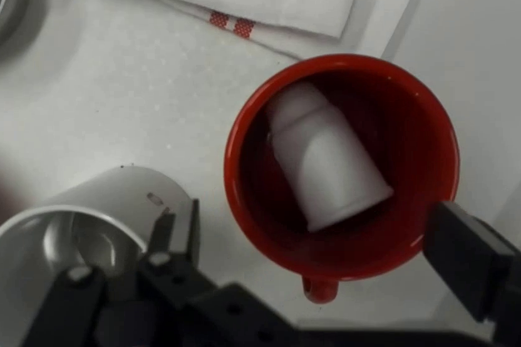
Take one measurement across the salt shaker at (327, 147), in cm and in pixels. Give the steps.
Real span ≈ 3.9 cm
Opposite edges: (281, 170), (355, 134)
Span in pixels = √((355 − 281)² + (170 − 134)²) = 82 px
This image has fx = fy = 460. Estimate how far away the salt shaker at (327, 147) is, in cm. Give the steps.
Depth = focal length × real span ÷ span in pixels = 460 × 3.9 ÷ 82 = 21.9 cm
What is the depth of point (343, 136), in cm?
21.3
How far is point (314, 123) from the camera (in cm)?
21.3
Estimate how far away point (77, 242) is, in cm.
26.7
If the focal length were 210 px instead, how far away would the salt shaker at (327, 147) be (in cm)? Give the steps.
Depth = focal length × real span ÷ span in pixels = 210 × 3.9 ÷ 82 = 10.0 cm
